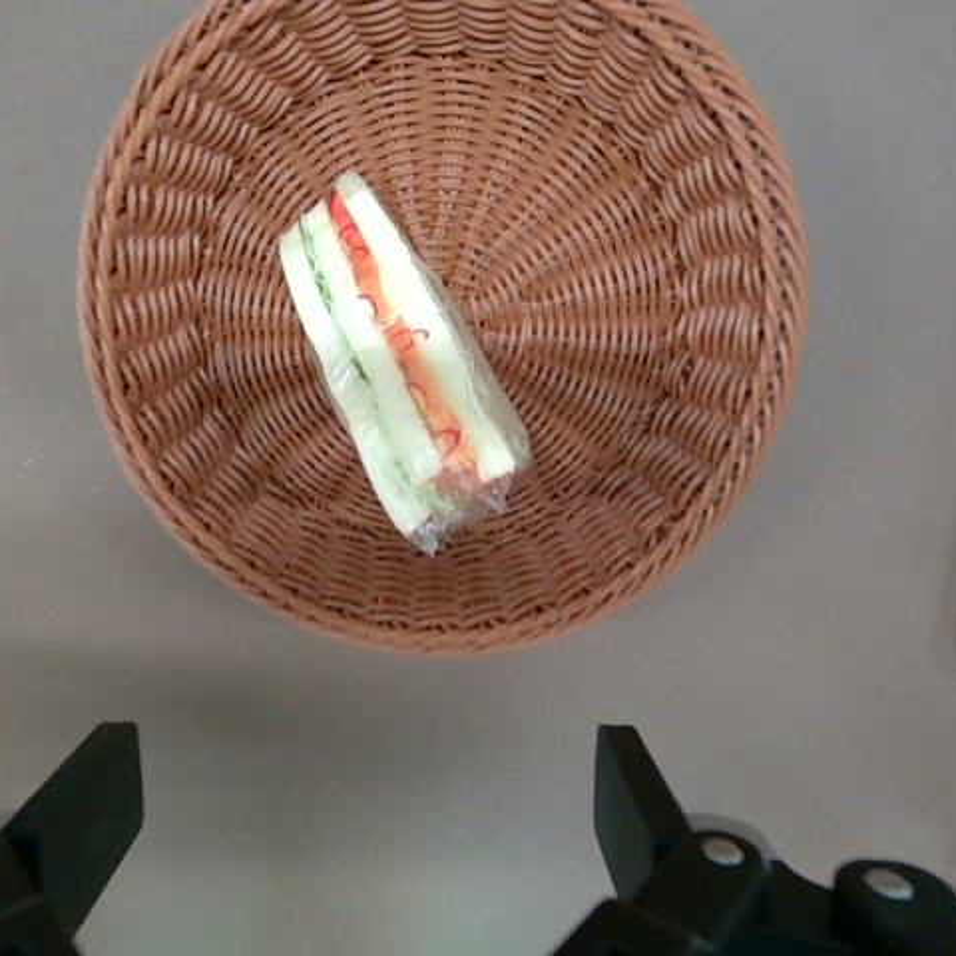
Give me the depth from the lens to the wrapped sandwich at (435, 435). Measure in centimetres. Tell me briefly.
Roughly 26.2 cm from the viewpoint.

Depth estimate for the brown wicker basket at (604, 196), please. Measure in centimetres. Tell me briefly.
33.2 cm.

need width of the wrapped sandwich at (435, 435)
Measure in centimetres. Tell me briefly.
Around 5.4 cm, I'd say.

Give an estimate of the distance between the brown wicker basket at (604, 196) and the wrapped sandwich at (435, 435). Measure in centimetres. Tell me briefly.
That's roughly 14.8 cm.

